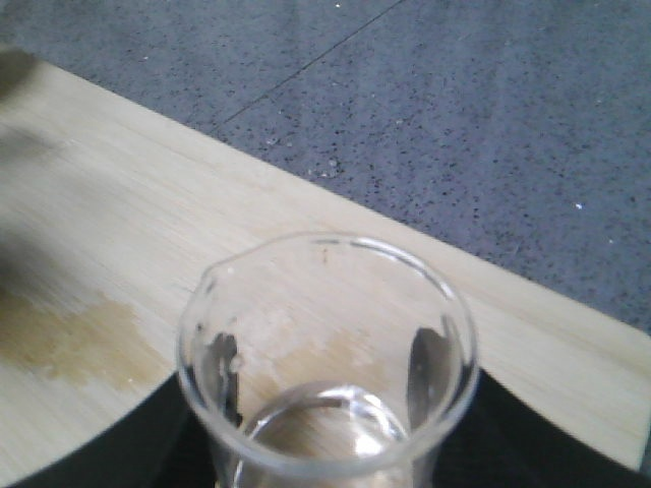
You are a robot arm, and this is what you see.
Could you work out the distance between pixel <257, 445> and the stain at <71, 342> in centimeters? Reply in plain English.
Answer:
The actual distance between pixel <257, 445> and the stain at <71, 342> is close to 10.9 centimetres.
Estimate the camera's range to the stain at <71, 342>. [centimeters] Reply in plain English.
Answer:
The camera is separated from the stain at <71, 342> by 15.5 centimetres.
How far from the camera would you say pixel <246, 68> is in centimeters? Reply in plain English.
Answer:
By my estimate, pixel <246, 68> is 31.0 centimetres from the camera.
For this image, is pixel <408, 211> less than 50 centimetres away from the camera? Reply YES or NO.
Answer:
YES.
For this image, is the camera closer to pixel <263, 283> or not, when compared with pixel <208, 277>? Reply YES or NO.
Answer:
YES.
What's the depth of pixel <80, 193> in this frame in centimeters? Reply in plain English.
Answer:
The estimated depth of pixel <80, 193> from the camera is 20.3 centimetres.
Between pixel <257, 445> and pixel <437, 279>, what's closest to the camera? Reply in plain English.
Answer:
Of the two, pixel <257, 445> and pixel <437, 279>, the one nearest the camera is pixel <257, 445>.
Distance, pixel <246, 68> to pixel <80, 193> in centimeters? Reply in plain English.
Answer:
Measured point to point, pixel <246, 68> and pixel <80, 193> are 14.6 centimetres apart.
